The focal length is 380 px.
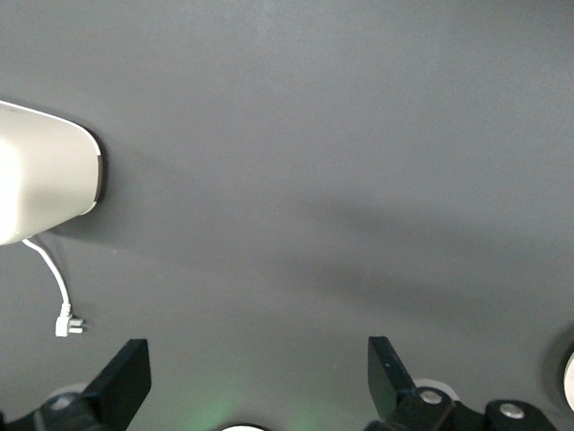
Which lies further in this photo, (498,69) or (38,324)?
(38,324)

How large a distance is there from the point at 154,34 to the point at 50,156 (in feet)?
0.652

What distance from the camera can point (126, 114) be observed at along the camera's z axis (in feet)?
1.679

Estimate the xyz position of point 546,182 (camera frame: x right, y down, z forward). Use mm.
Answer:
(329, -42, 475)

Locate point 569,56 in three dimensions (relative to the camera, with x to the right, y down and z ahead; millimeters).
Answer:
(323, -182, 431)

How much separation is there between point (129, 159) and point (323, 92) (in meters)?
0.286

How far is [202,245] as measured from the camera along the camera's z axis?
1.830ft

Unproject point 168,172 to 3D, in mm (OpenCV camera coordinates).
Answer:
(-167, -60, 530)

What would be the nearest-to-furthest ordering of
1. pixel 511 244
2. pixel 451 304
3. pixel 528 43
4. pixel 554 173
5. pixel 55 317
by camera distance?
pixel 528 43
pixel 554 173
pixel 511 244
pixel 451 304
pixel 55 317

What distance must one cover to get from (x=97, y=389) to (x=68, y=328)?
1.984 feet

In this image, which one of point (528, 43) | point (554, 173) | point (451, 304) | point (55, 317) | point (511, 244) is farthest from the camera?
point (55, 317)

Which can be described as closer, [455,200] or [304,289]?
[455,200]

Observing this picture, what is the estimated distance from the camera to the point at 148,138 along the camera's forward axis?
518 mm

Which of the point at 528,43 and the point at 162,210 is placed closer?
the point at 528,43

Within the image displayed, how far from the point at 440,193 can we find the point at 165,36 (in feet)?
1.345

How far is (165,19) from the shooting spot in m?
0.470

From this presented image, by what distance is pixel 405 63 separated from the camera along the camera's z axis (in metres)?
0.453

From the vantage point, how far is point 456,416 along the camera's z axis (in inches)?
3.98

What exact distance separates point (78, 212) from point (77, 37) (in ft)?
0.762

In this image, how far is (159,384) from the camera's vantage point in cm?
65.0

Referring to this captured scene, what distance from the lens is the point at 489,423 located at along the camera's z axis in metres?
0.096

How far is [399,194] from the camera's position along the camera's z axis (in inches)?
19.72

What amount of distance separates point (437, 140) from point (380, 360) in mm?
407
